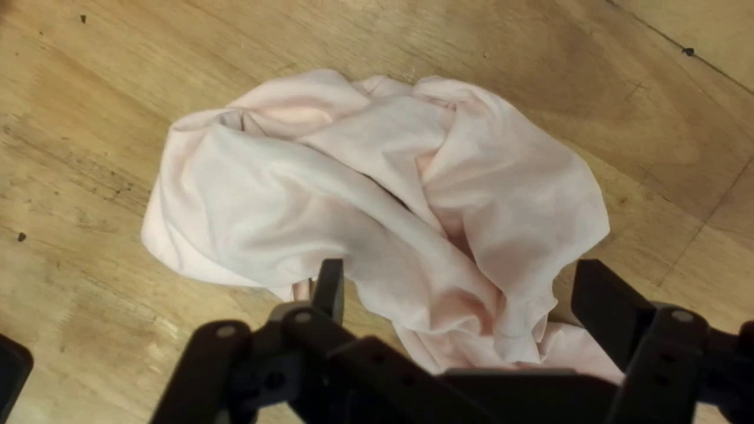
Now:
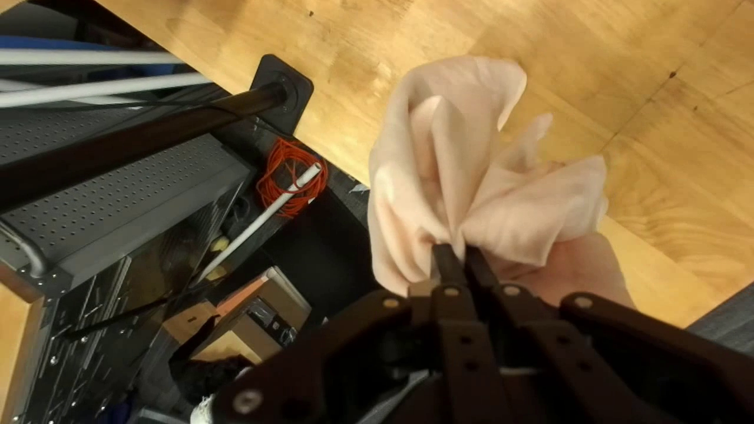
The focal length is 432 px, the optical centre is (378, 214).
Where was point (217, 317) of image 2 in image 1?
out of view
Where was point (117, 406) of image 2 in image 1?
out of view
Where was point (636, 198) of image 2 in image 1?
out of view
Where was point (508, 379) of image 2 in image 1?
on the gripper
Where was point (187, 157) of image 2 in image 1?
out of view
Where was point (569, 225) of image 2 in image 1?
moved
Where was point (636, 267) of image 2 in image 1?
out of view
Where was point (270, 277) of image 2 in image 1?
out of view
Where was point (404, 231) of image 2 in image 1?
moved
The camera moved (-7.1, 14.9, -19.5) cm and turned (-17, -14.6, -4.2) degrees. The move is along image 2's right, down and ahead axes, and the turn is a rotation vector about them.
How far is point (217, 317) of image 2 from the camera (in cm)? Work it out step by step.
In image 1: out of view, so can't triangulate
Depth by eye ≈ 132.4 cm
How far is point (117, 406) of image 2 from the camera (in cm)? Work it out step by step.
In image 1: out of view, so can't triangulate
Depth by eye ≈ 265.1 cm
